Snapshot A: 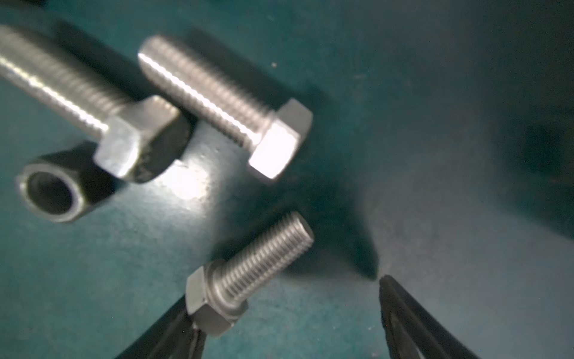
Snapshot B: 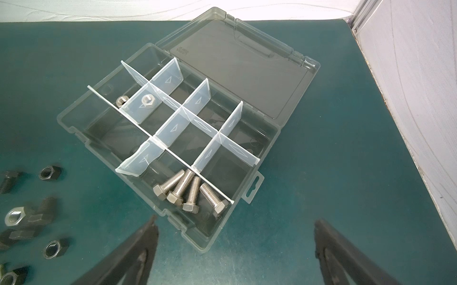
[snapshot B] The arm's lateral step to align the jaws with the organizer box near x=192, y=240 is 5.1 cm to the left.
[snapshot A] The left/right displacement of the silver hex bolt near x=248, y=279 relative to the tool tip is 1.6 cm to the left.
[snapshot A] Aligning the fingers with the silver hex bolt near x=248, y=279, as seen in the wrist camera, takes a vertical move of 2.1 cm up.
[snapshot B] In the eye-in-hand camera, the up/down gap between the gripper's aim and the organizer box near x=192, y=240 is 10.9 cm down.
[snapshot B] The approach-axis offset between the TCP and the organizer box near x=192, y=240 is 6.2 cm.
